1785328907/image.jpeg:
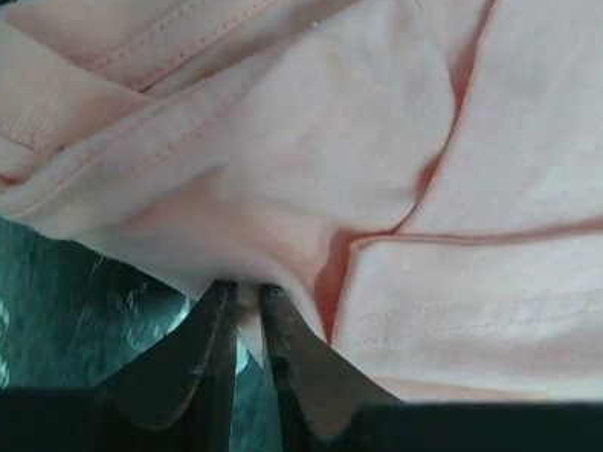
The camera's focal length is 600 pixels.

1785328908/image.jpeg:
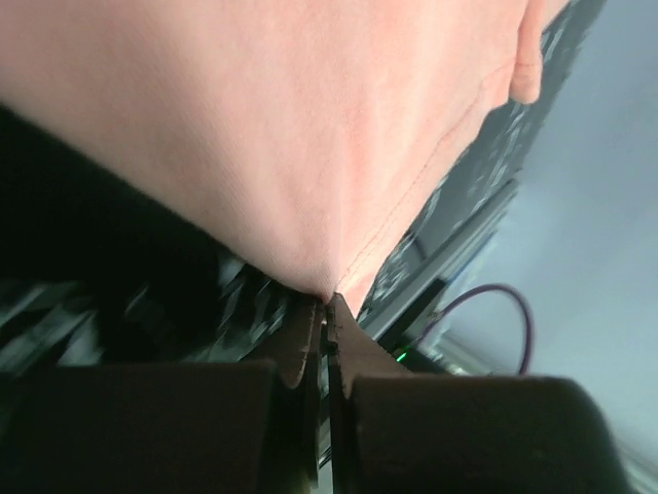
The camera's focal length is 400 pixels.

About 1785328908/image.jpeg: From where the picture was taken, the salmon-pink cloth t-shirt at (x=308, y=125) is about 10.0 cm away.
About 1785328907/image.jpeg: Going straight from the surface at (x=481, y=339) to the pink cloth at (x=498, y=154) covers 5.2 cm.
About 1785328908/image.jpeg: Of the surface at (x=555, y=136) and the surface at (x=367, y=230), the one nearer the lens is the surface at (x=367, y=230).
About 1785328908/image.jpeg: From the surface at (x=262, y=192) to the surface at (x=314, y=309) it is 4.8 cm.
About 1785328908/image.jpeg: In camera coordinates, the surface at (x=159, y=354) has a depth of 9.6 cm.
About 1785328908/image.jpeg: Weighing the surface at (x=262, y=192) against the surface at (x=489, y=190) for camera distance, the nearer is the surface at (x=262, y=192).
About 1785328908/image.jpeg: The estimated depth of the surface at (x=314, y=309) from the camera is 13.0 cm.
